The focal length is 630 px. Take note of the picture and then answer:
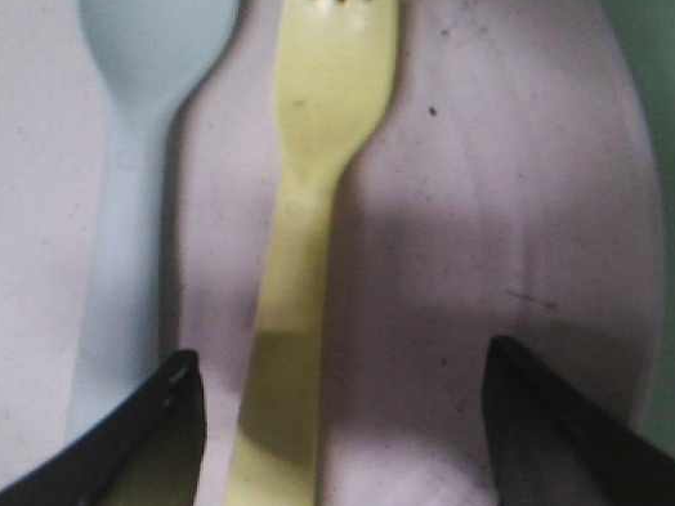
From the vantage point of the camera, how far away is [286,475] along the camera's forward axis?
13.0cm

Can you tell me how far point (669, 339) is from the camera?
133 mm

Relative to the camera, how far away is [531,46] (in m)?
0.114

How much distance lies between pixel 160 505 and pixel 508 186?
3.22 inches

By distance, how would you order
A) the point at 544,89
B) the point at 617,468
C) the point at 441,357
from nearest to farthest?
the point at 617,468 → the point at 544,89 → the point at 441,357

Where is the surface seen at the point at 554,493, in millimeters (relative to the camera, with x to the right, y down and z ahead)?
(28, 31, 85)

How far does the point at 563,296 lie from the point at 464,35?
5.3 centimetres

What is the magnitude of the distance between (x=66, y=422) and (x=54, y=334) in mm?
19

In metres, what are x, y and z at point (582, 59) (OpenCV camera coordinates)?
(0.043, -0.034, 0.110)

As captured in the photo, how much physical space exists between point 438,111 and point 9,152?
0.090 m

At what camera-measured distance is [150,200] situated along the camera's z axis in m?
0.126

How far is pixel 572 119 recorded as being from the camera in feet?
0.370

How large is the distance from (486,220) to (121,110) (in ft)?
0.248

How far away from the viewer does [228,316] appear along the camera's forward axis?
0.445ft

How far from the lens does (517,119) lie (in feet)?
0.390

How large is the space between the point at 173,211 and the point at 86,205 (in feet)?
0.063

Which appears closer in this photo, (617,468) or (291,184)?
(617,468)

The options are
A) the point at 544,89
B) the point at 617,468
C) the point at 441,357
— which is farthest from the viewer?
the point at 441,357

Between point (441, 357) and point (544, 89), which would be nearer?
point (544, 89)

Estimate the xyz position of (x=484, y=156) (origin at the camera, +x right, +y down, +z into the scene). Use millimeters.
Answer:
(29, -19, 124)

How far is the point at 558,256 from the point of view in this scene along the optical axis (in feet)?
0.393

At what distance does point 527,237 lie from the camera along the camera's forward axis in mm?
123
